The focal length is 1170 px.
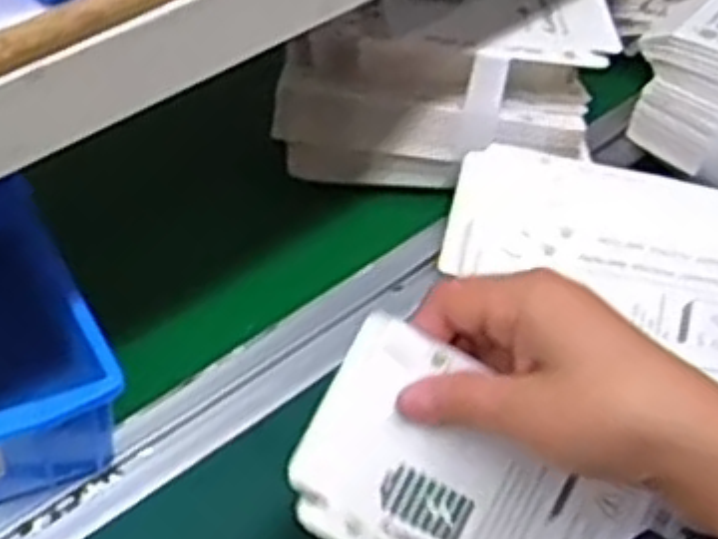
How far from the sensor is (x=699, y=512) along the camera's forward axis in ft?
1.392

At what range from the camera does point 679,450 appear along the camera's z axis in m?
0.417

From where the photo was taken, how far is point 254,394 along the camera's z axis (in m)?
0.579

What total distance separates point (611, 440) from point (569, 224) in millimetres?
214

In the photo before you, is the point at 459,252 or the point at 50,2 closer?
the point at 50,2

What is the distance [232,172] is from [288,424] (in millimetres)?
169

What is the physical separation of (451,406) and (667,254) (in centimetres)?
20.5

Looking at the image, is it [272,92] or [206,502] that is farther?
[272,92]

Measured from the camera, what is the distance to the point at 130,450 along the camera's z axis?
1.772 ft

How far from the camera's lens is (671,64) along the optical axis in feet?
2.221

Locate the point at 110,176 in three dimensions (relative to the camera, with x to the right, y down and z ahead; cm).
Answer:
(-14.2, -5.3, 65.8)

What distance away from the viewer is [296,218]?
0.682 m

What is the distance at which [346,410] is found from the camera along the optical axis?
0.463m

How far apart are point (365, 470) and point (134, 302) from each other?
0.254m

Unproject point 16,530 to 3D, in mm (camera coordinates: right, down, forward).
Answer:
(-153, 117, 507)

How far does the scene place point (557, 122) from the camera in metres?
0.667

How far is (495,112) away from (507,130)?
0.012m

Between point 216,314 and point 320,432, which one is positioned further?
point 216,314

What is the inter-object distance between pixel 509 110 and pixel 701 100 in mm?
104

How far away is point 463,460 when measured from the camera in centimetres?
46.9

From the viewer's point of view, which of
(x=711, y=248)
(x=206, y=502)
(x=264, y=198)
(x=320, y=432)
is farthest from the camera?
(x=264, y=198)

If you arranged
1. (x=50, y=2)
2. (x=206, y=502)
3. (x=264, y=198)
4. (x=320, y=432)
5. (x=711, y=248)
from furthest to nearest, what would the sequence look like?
(x=264, y=198)
(x=711, y=248)
(x=206, y=502)
(x=320, y=432)
(x=50, y=2)

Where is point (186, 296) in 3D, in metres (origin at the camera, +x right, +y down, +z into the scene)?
(-0.102, 0.016, 0.679)
